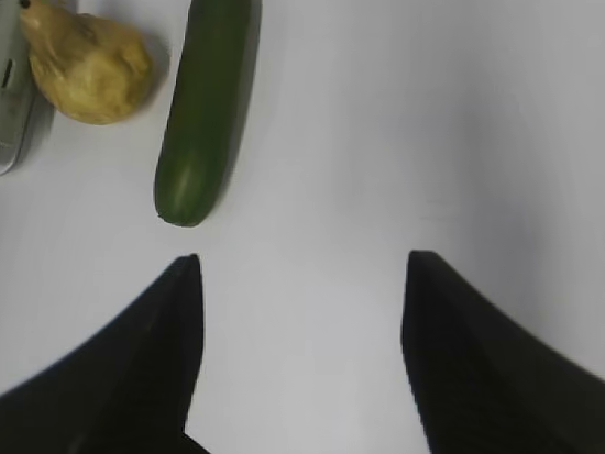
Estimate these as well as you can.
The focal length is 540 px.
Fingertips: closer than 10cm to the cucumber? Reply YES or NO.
NO.
